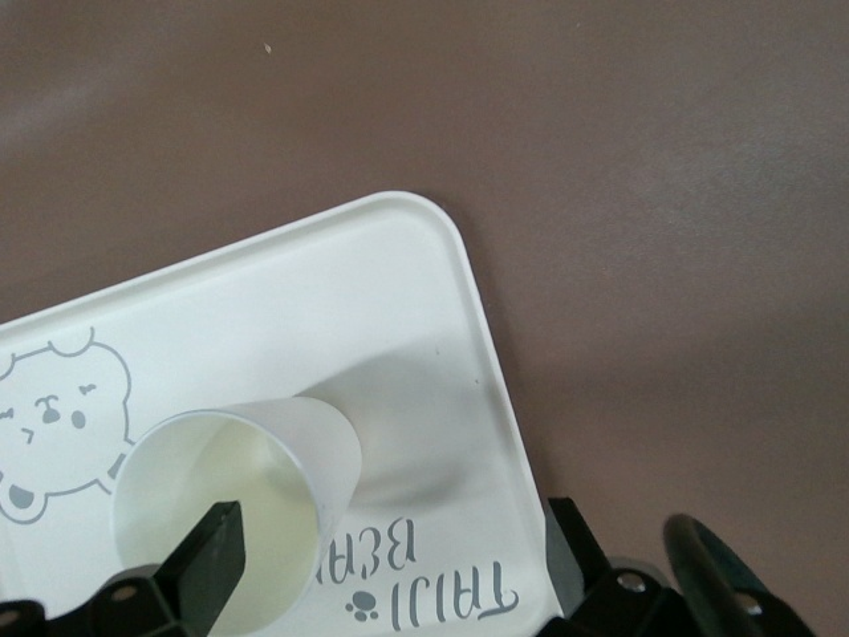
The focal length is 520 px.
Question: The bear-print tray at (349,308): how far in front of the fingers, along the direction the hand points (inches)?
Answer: 3.3

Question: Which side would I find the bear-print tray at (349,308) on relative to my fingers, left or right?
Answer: left

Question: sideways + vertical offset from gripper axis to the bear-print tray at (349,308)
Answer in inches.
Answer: 1.0 left, 2.2 up

